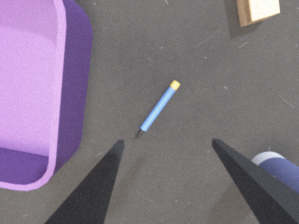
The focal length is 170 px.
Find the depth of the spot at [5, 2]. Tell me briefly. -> Close to 19.2 cm.
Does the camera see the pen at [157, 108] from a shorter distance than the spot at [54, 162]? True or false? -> False.
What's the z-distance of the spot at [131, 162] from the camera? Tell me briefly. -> Its depth is about 23.9 cm.
